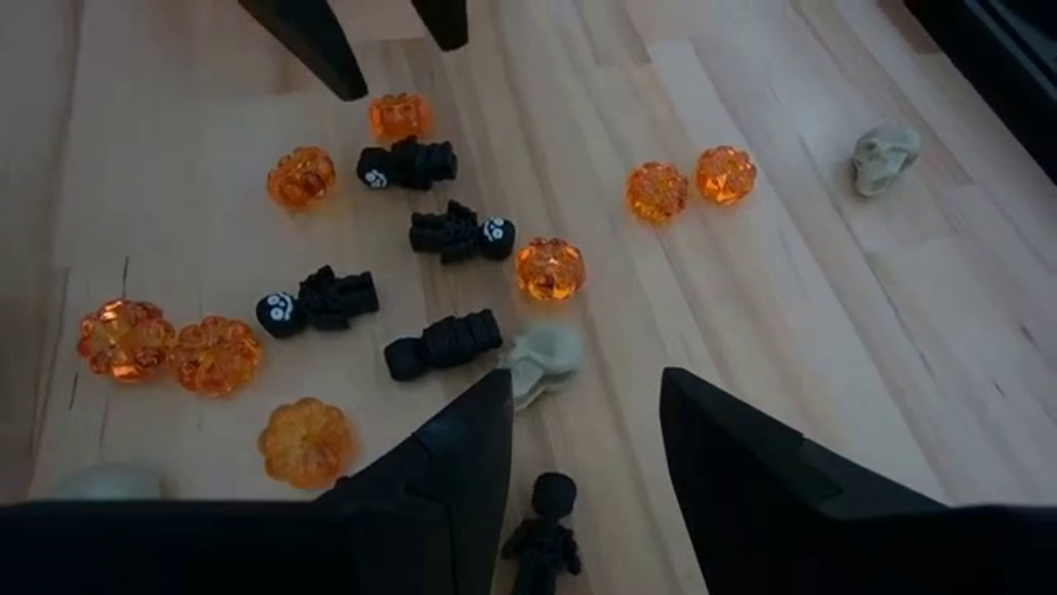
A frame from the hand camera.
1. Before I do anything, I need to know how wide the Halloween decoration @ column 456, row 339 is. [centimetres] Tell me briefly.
To grasp the Halloween decoration @ column 456, row 339, the gripper must open about 1.4 centimetres.
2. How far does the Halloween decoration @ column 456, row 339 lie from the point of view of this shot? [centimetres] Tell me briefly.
The camera sees the Halloween decoration @ column 456, row 339 at a depth of 15.9 centimetres.
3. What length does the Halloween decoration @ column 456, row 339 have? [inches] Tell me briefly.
A ruler laid along the Halloween decoration @ column 456, row 339 would read about 1.4 inches.
